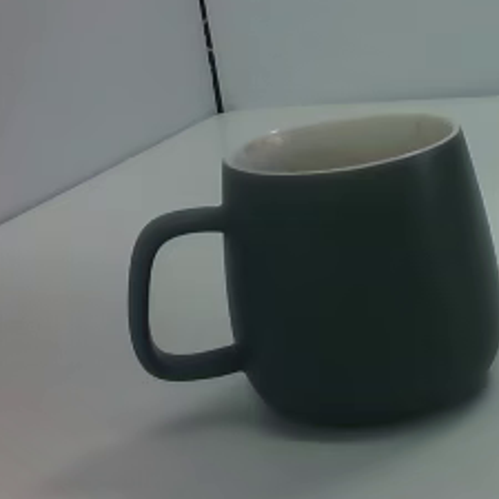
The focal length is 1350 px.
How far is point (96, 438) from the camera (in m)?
0.462
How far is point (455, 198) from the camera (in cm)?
43.4
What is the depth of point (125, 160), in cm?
86.6
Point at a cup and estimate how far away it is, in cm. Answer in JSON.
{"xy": [353, 222], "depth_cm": 41.6}
